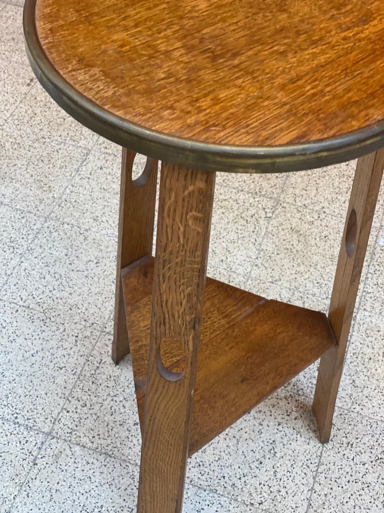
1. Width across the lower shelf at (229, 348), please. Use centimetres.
29.8 centimetres
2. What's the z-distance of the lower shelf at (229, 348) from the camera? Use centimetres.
179.5 centimetres
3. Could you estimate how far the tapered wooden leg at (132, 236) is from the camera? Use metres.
1.842 metres
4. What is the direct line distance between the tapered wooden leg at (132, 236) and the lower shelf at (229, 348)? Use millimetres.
244 millimetres
